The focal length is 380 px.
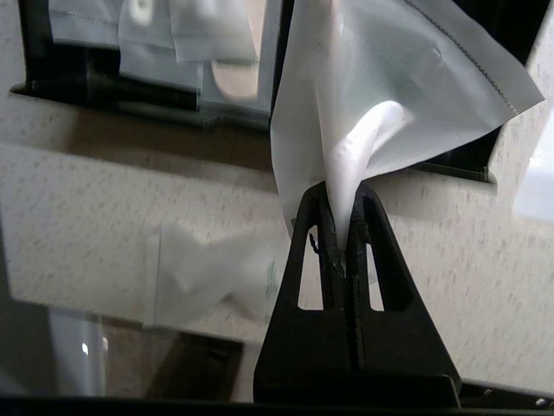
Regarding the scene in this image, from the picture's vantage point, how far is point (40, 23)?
18.4cm

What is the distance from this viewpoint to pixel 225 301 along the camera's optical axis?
0.264 meters

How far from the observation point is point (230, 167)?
8.94 inches

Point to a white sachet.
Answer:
(393, 98)

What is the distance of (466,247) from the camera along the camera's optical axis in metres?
0.225

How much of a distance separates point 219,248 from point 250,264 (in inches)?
0.96

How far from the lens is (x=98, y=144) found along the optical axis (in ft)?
0.763

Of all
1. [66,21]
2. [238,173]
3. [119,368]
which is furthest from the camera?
[119,368]

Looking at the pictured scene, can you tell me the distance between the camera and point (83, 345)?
0.602m

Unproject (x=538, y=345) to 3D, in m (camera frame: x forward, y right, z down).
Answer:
(0.245, 0.181, 0.095)

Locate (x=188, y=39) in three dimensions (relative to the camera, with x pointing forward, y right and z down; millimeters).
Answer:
(189, -43, -82)

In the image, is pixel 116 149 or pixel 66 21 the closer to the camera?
pixel 66 21

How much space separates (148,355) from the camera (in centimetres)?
65.7

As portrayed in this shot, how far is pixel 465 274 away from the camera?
23.2 cm

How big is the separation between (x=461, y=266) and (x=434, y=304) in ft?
0.104

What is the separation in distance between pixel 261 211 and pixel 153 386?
61.5 centimetres

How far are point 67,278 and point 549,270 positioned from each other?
1.059 feet

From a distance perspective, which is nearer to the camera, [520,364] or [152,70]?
[152,70]
